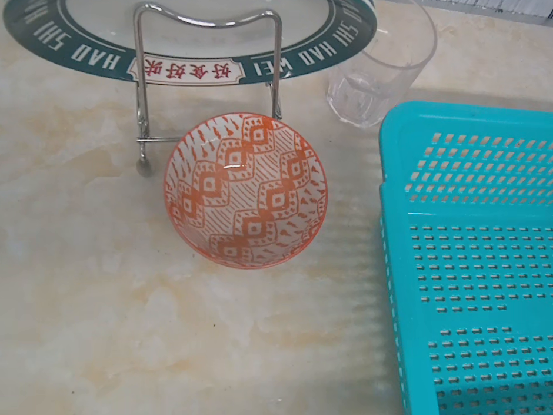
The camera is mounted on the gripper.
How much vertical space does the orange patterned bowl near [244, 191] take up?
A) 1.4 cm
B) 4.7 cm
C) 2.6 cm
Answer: B
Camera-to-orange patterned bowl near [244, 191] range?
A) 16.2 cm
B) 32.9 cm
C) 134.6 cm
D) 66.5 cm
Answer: B
